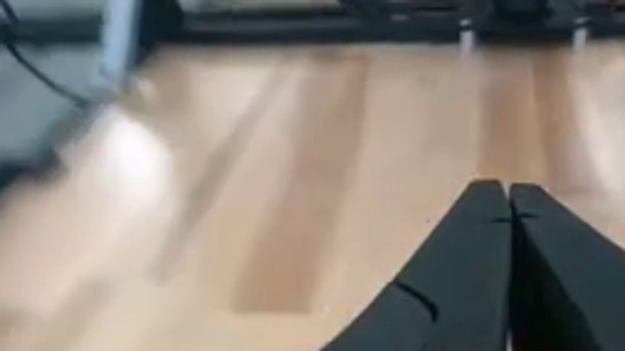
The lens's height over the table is 276mm.
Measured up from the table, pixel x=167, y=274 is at 0mm.
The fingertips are 214mm off the table.
